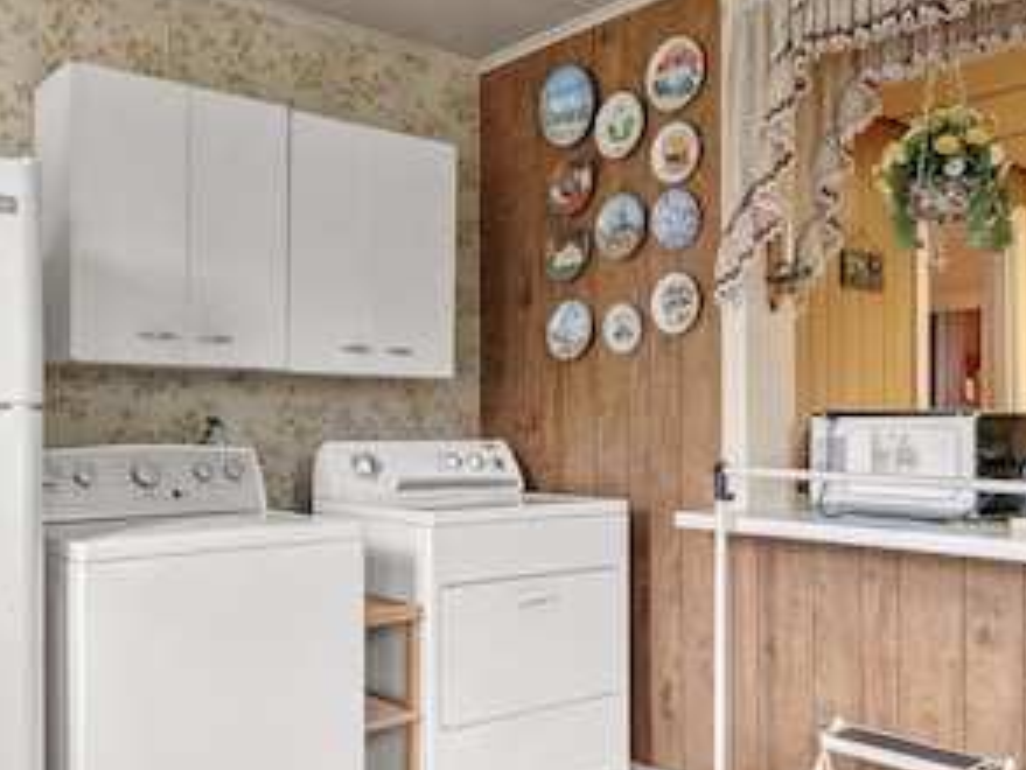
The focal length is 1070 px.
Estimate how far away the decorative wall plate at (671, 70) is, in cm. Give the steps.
Opposite edges: (675, 35), (675, 113)
True span ≈ 24.3 cm
Span in the image = 113 − 35 = 78 px
Distance = focal length × true span / span in the image = 1070 × 24.3 / 78 = 333.3 cm
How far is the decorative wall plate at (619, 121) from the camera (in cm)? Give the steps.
Opposite edges: (618, 90), (618, 160)
True span ≈ 22.6 cm
Span in the image = 160 − 90 = 70 px
Distance = focal length × true span / span in the image = 1070 × 22.6 / 70 = 345.5 cm
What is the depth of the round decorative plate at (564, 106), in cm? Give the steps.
Opposite edges: (567, 64), (567, 148)
True span ≈ 28.5 cm
Span in the image = 148 − 64 = 84 px
Distance = focal length × true span / span in the image = 1070 × 28.5 / 84 = 363.0 cm
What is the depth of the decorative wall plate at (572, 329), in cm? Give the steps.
Opposite edges: (570, 296), (570, 362)
True span ≈ 22.4 cm
Span in the image = 362 − 296 = 66 px
Distance = focal length × true span / span in the image = 1070 × 22.4 / 66 = 363.2 cm
